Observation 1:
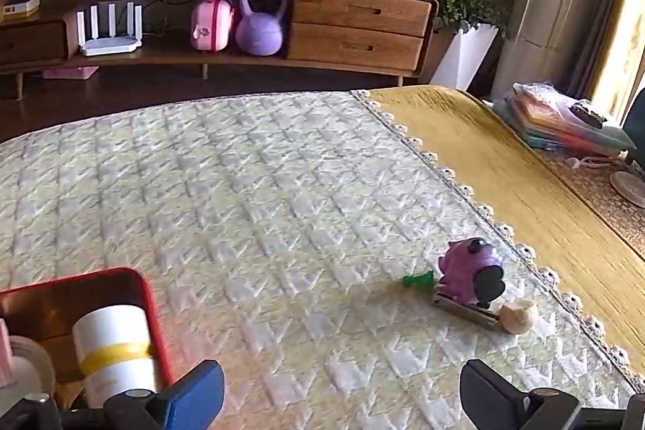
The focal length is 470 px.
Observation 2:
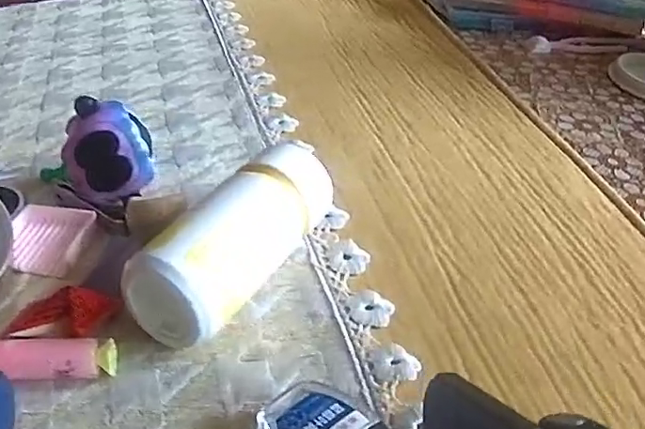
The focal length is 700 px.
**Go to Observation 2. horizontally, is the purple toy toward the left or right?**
Left.

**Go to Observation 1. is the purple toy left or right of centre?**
Right.

